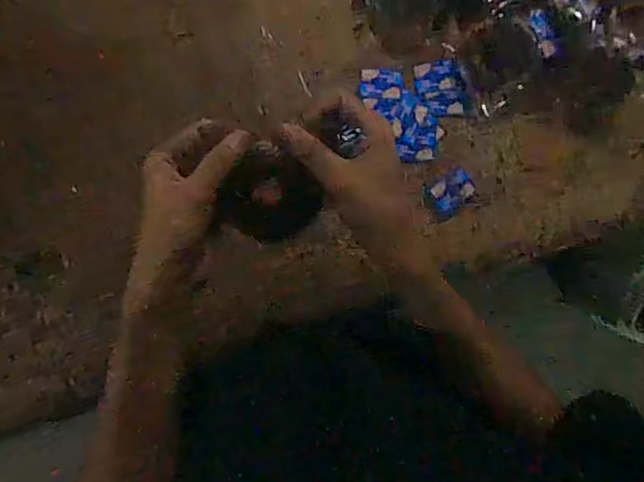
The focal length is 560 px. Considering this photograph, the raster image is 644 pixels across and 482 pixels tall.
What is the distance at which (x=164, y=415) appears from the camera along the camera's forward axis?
0.431m

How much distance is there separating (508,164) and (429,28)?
0.639 ft

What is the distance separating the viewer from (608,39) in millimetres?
678

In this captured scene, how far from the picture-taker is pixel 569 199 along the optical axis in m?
0.724

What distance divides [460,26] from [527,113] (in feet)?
0.442

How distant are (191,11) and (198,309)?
38.0cm

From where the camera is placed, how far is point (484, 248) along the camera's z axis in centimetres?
70.7

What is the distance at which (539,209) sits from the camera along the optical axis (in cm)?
71.4

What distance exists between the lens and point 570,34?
664 mm

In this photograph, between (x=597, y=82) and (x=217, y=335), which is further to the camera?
(x=597, y=82)

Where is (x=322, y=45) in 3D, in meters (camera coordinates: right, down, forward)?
(0.000, -0.231, 0.662)

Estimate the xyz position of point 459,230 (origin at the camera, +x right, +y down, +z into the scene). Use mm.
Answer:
(172, -13, 696)

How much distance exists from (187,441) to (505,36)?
22.07 inches

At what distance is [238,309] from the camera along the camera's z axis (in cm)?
46.7

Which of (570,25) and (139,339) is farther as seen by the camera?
(570,25)

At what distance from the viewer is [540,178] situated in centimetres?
71.0

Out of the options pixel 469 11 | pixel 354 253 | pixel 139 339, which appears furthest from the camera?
pixel 469 11

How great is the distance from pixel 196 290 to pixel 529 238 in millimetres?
460

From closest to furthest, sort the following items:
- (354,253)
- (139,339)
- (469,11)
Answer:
(139,339), (354,253), (469,11)

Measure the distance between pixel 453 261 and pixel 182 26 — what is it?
0.426 metres

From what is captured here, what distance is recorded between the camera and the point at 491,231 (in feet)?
2.325

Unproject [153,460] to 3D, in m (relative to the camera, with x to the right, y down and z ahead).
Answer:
(-0.125, 0.163, 0.421)

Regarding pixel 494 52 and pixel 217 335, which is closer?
pixel 217 335
